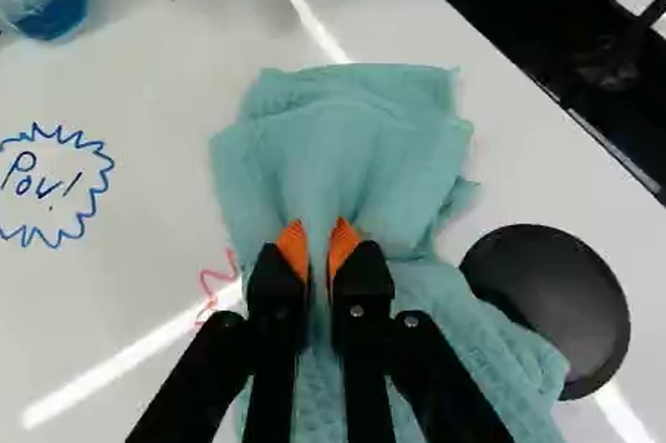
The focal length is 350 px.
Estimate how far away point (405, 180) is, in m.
0.210
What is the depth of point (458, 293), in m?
0.185
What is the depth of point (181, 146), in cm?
24.8
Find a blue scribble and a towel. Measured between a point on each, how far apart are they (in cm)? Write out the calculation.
Blue scribble: pixel (13, 230), depth: about 24.1 cm
Towel: pixel (361, 143), depth: about 21.1 cm
Gap across the image: about 24.2 cm
Depth gap = 24.1 - 21.1 = 3.0 cm
Distance = sqrt(gap across the image^2 + depth gap^2) = sqrt(24.2^2 + 3.0^2) = 24.4 cm
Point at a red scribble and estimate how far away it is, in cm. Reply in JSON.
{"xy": [207, 274], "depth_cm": 21.7}
